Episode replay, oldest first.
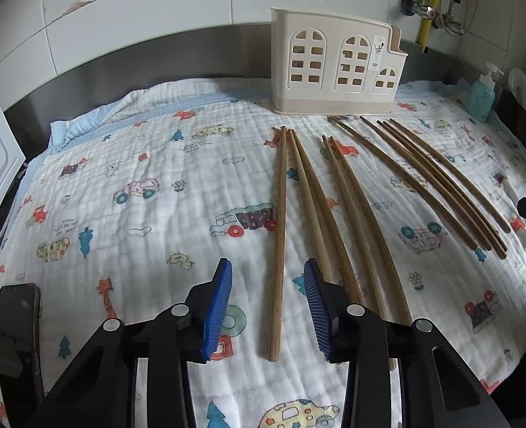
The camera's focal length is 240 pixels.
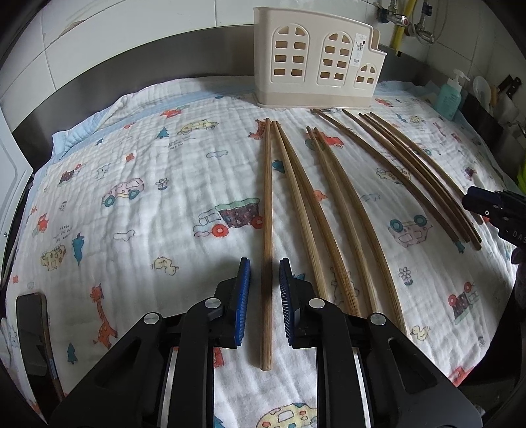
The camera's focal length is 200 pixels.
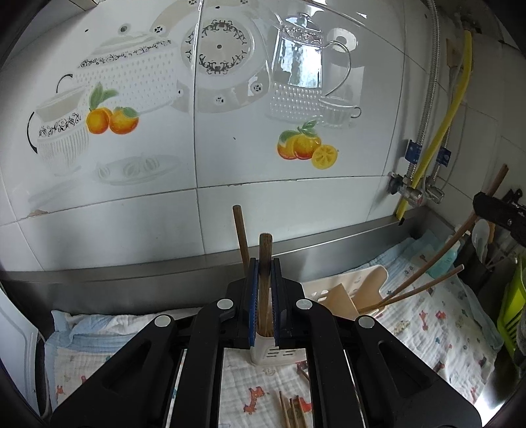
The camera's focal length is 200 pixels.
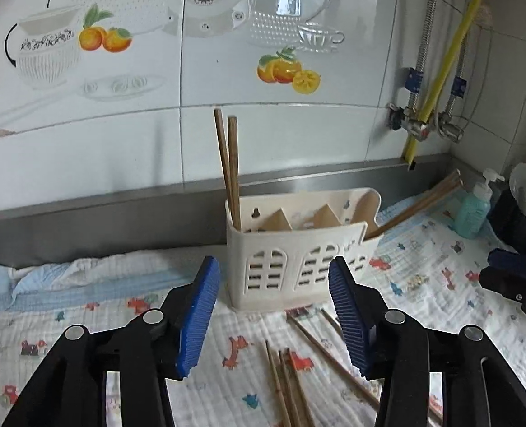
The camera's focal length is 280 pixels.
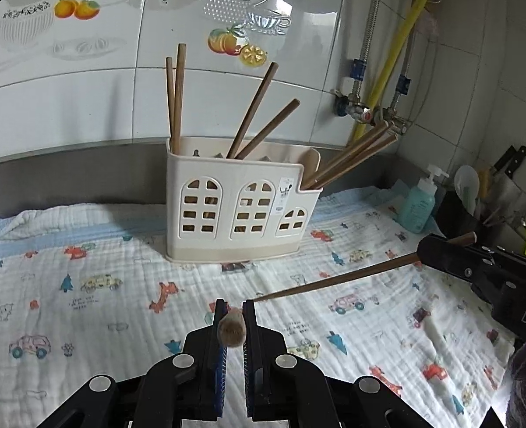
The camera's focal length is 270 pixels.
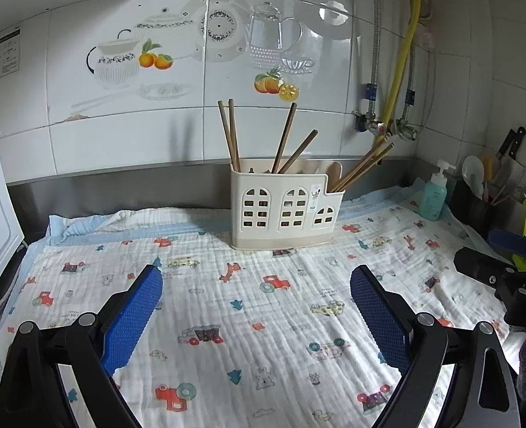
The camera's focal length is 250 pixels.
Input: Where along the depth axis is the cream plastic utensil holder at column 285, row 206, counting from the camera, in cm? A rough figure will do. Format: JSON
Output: {"value_cm": 39}
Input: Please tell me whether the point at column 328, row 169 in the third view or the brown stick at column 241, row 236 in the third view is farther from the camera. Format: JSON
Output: {"value": "point at column 328, row 169 in the third view"}
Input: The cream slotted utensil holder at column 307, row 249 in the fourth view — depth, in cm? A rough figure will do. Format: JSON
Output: {"value_cm": 29}
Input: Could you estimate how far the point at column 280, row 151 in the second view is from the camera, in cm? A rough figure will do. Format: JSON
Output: {"value_cm": 19}
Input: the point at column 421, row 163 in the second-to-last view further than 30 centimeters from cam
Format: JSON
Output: {"value": true}
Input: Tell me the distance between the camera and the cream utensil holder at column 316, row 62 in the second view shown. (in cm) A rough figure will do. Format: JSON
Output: {"value_cm": 20}
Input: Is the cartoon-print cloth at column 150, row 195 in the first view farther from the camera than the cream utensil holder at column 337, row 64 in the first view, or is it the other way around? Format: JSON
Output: {"value": "cream utensil holder"}
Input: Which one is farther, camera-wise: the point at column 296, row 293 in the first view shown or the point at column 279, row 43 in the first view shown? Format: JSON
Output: {"value": "point at column 279, row 43 in the first view shown"}
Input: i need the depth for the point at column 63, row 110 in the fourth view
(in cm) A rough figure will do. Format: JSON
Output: {"value_cm": 25}
